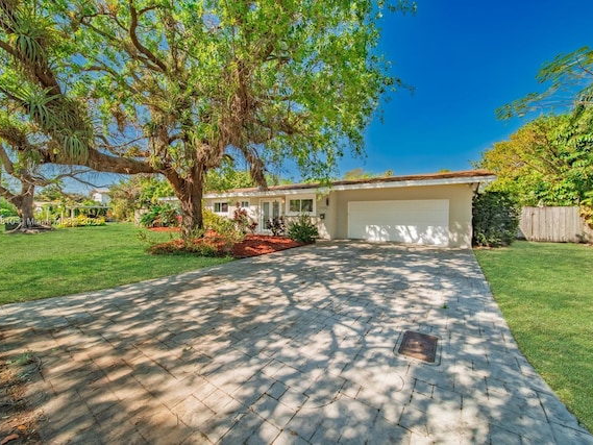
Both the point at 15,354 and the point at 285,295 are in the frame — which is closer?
the point at 15,354

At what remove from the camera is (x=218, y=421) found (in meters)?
1.78

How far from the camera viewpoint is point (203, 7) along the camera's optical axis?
5249 mm

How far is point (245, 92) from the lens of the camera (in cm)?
530

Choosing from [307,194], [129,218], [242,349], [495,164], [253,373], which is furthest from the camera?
[129,218]

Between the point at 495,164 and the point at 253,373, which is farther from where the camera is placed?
the point at 495,164

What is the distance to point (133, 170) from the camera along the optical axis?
24.8 ft

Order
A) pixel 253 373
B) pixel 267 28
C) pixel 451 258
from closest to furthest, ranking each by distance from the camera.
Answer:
pixel 253 373, pixel 267 28, pixel 451 258

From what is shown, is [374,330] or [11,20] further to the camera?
[11,20]

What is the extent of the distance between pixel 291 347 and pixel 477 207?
35.4 feet

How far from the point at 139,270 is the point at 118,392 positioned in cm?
478

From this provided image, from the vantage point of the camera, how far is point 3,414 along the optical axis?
6.05ft

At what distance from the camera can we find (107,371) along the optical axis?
2.35 meters

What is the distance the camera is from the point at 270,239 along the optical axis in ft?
38.3

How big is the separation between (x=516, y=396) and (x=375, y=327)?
4.73ft

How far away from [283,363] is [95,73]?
8.47 metres

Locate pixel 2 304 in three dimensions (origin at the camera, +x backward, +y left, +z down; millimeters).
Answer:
(-3966, 4566, 1280)

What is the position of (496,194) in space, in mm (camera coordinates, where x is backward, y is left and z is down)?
(-10159, -8294, -1167)

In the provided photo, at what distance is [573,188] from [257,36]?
53.2 feet

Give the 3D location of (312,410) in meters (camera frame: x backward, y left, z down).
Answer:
(-1.88, -0.12, 1.42)

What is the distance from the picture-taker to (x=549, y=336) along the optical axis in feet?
9.82

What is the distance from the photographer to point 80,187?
6.64 m

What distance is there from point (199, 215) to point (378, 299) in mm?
7468
